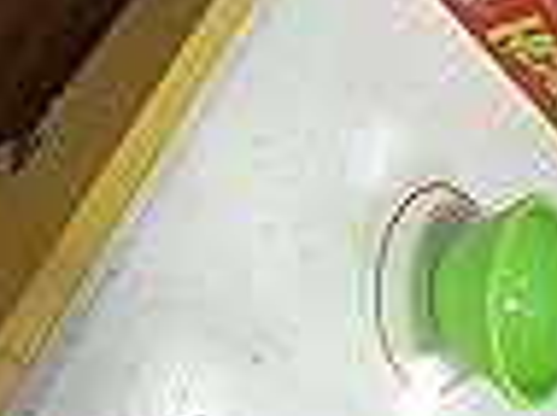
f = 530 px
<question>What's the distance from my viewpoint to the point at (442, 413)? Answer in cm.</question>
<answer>32.2 cm</answer>
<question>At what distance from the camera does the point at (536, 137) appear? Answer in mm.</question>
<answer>417 mm</answer>
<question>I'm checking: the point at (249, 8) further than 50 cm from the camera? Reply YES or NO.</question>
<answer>NO</answer>
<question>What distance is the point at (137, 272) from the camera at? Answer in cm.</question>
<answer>19.8 cm</answer>
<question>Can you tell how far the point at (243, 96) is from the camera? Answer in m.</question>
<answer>0.232 m</answer>
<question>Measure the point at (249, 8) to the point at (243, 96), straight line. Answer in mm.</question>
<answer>40 mm</answer>
